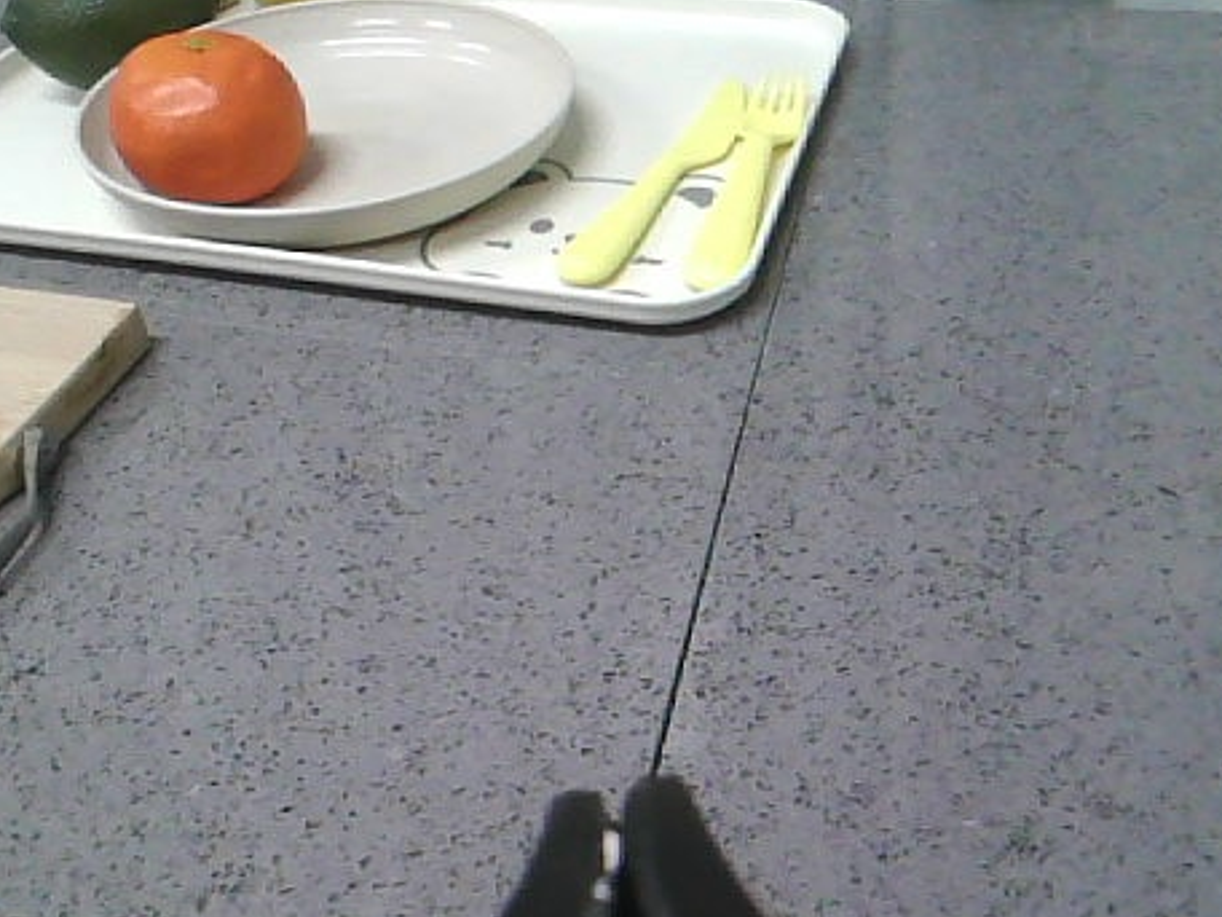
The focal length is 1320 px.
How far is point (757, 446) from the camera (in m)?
0.402
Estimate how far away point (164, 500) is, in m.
0.393
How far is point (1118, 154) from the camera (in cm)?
52.7
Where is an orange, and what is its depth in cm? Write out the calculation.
Pixel: (205, 105)
Edge pixels: (111, 116), (304, 116)
Size in the image = 304 - 111 = 193 px
Actual size ≈ 6.8 cm
Distance from the camera = focal length · actual size / size in the image = 1320 · 6.8 / 193 = 46.5 cm
